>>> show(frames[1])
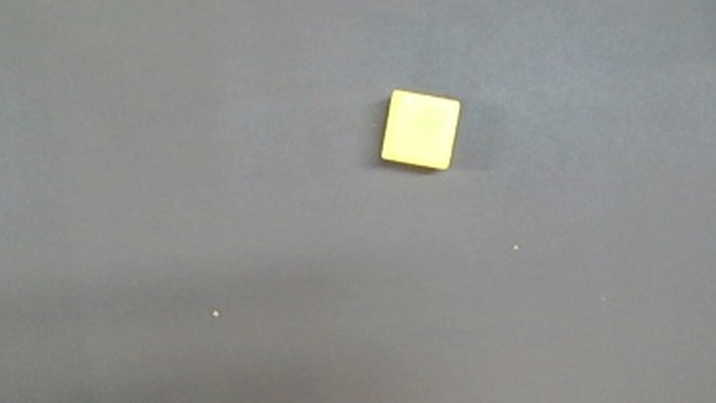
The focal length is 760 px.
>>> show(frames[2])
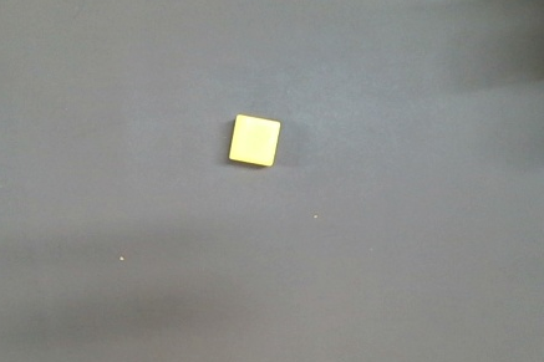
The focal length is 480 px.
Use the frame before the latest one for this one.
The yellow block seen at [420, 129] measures 2.1 inches across.
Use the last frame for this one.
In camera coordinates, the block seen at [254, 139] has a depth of 21.1 inches.
